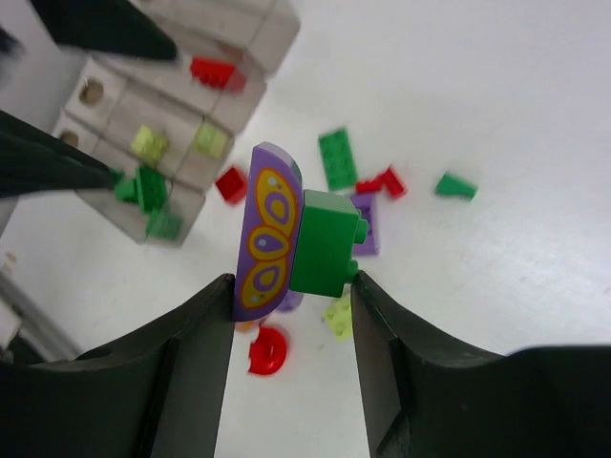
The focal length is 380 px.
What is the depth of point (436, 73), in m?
0.374
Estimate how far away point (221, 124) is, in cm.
41.8
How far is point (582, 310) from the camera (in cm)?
30.0
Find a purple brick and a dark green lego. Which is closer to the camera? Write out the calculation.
Purple brick: at (364, 202), depth ≈ 35.9 cm
Dark green lego: at (331, 226), depth ≈ 12.8 cm
Compare the depths: 12.8 < 35.9
Closer to the camera: dark green lego
